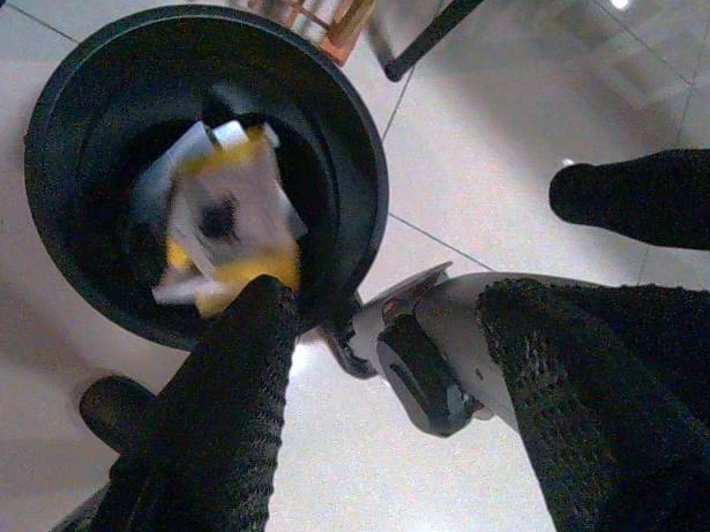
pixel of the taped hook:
not in this picture
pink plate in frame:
no
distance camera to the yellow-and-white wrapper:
40.6 cm
